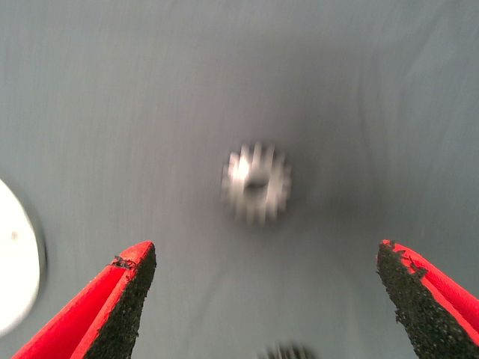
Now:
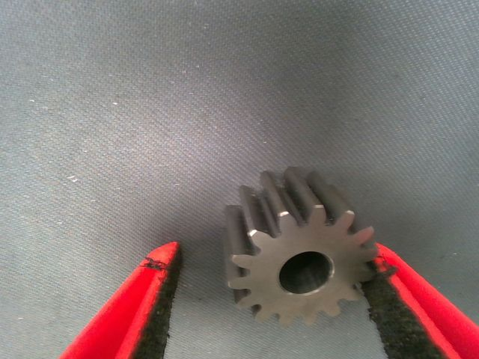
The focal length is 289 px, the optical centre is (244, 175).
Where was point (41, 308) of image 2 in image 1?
[109, 223]
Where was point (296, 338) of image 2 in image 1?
[249, 262]
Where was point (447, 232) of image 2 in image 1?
[330, 191]
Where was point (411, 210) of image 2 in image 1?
[304, 176]
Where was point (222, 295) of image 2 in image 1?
[204, 224]
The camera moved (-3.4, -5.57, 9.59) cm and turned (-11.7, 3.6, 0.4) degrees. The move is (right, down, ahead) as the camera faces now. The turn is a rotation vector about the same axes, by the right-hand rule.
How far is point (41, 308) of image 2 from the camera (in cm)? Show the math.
Same point in image 1: (109, 223)
Lens distortion: small
Without the rotation = (109, 223) rotated by (11.7, -3.6, -0.4) degrees = (88, 165)
Disparity in y = 165 - 308 = -143 px
Pixels from centre = 165 - 175 = -10 px
Depth = (focal length × move down - pixels from centre × move ahead) / disparity = (289 × (-5.57) - (-10) × 9.59) / (-143) = (-1609.73 - (-95.9)) / (-143) = -1513.83 / (-143) = 10.6 cm
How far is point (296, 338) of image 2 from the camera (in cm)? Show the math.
Same point in image 1: (249, 262)
Lens distortion: small
Without the rotation = (249, 262) rotated by (11.7, -3.6, -0.4) degrees = (231, 201)
Disparity in y = 201 - 338 = -137 px
Pixels from centre = 201 - 175 = 26 px
Depth = (focal length × move down - pixels from centre × move ahead) / disparity = (289 × (-5.57) - 26 × 9.59) / (-137) = (-1609.73 - 249.34) / (-137) = -1859.07 / (-137) = 13.6 cm
